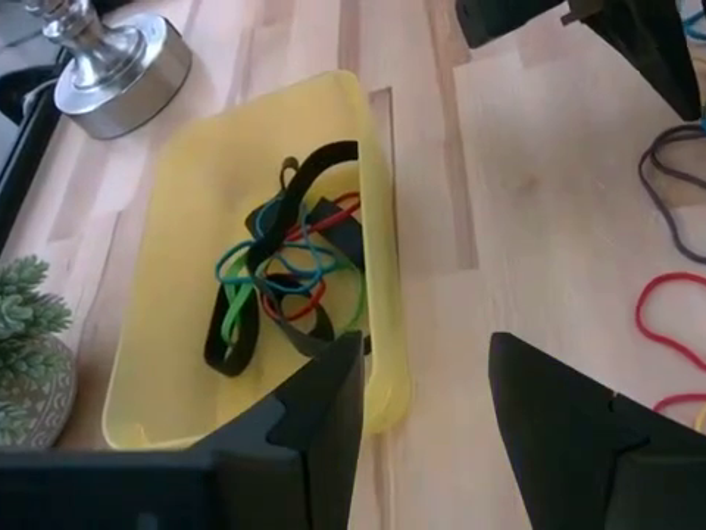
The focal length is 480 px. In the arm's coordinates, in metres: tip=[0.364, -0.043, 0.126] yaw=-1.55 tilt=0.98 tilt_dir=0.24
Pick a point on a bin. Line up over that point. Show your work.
Bin: at (368, 175)
Spot straight below the gripper: (494, 462)
Gap right in the picture ≈ -0.037 m
Gap up in the picture ≈ 0.119 m
Picture right, in the arm's axes = (cos(yaw), sin(yaw)) = (cos(-1.55), sin(-1.55)) = (0.021, -1.000)
Picture up, in the arm's axes = (-sin(yaw), cos(yaw)) = (1.000, 0.021)
Move = gap right × picture right + gap up × picture up = -0.037 × (0.021, -1.000) + 0.119 × (1.000, 0.021) = (0.118, 0.039) m
Goal = tip + move = (0.364, -0.043) + (0.118, 0.039) = (0.482, -0.004) m
Length of the move = √(0.118² + 0.039²) = 0.124 m
Lined up before moving (within 0.02 m)? 0.124 ≥ 0.02, so no
